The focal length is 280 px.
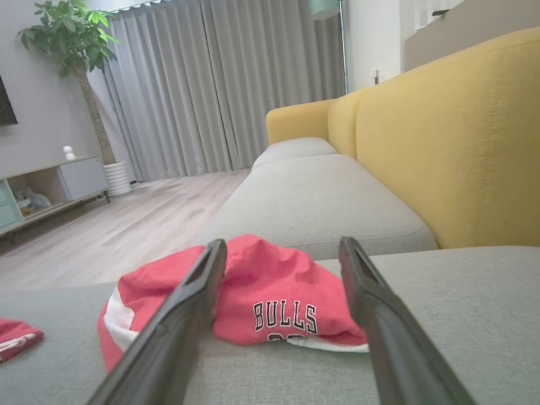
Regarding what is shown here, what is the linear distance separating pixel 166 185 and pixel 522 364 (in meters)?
3.482

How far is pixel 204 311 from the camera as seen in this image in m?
0.082

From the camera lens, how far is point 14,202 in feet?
6.374

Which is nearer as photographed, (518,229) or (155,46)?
(518,229)

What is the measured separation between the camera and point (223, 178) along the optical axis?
3310mm

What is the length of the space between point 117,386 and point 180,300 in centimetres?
2.7

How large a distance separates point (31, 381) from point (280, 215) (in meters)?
0.509

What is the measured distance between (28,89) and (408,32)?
3049 millimetres

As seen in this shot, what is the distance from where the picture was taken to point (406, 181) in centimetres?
75.2

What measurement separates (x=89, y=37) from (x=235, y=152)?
1835mm

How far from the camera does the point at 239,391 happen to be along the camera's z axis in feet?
0.687

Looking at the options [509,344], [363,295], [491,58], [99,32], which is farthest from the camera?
[99,32]

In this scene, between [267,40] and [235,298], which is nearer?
[235,298]

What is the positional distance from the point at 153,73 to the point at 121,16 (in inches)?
26.87

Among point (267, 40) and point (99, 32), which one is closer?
point (99, 32)

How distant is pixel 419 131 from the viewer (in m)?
0.664

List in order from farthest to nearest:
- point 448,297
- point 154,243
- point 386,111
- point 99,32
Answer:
1. point 99,32
2. point 154,243
3. point 386,111
4. point 448,297

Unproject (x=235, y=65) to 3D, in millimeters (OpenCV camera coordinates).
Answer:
(-407, -1615, 3421)

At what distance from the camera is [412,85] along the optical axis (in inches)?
29.53

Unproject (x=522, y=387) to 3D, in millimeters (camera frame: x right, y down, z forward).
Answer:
(184, 134, 177)

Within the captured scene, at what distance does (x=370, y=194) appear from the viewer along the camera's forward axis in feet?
2.430

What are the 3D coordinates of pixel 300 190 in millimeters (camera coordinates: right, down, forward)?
(89, -35, 823)

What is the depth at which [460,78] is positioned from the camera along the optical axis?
0.512 m
